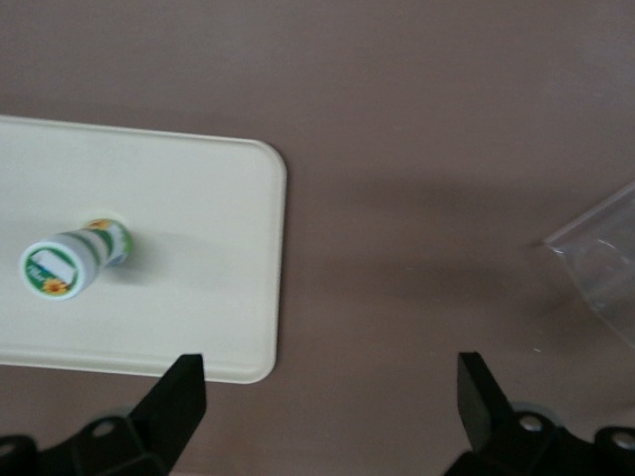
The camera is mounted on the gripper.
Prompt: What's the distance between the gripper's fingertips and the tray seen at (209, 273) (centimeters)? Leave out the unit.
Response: 33.5

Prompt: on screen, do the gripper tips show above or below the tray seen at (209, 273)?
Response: below

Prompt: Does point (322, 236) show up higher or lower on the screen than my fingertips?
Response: higher

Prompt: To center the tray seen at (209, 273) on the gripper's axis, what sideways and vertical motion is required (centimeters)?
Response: left: 15.0, down: 5.4

